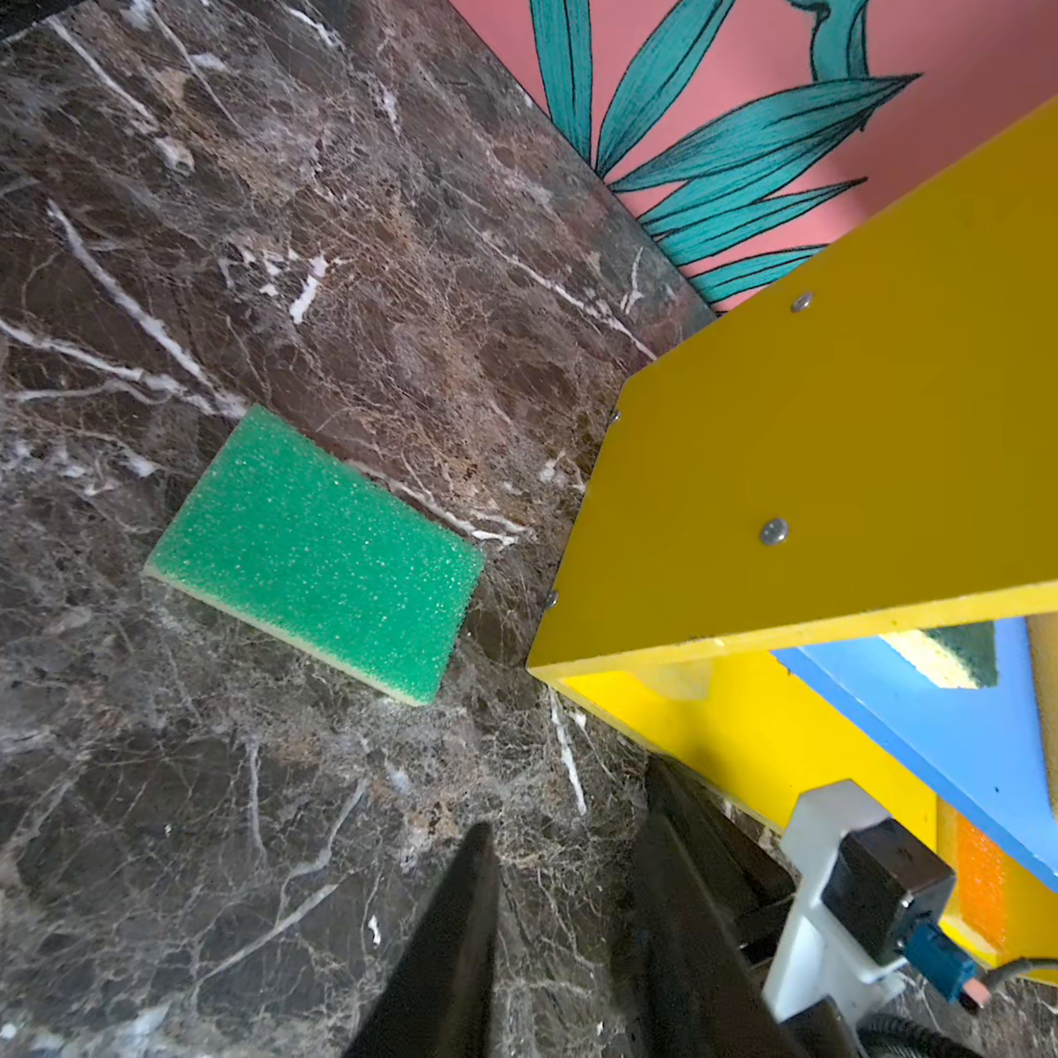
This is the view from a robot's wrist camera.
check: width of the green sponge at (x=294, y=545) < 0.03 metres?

Nope

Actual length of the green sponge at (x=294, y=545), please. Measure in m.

About 0.112 metres.

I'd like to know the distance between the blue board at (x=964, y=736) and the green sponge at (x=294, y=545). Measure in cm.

It comes to 28.9 centimetres.

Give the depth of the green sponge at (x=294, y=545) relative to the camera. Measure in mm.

227 millimetres or so.

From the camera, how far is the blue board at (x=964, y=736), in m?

I'd estimate 0.257 metres.

